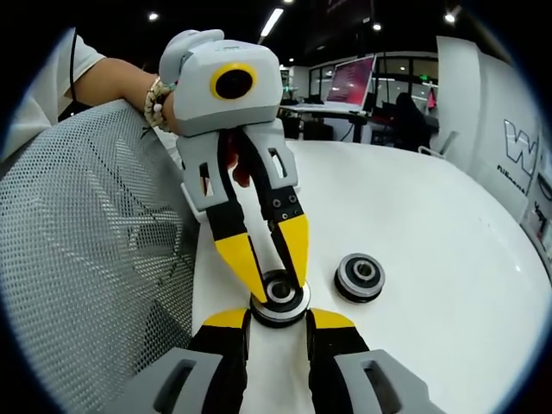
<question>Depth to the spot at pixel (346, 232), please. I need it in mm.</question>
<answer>I'd estimate 198 mm.</answer>
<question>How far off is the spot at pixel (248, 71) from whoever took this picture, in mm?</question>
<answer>Looks like 80 mm.</answer>
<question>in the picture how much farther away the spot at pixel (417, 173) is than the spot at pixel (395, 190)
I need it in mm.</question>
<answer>The gap is 102 mm.</answer>
